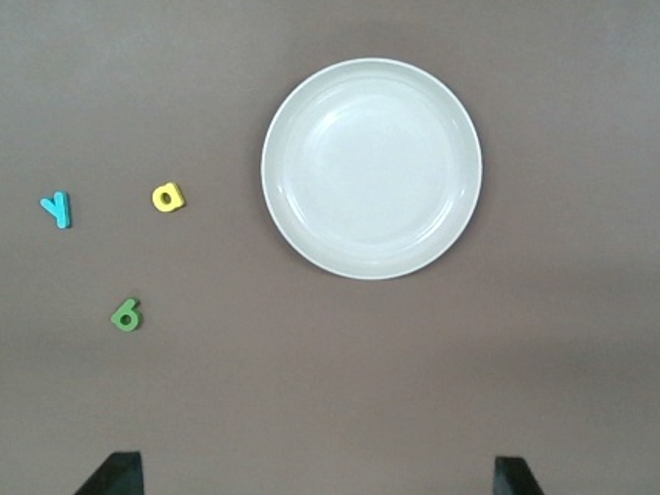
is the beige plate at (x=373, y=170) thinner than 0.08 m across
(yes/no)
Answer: No
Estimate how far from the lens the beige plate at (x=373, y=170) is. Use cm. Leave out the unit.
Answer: 55.7
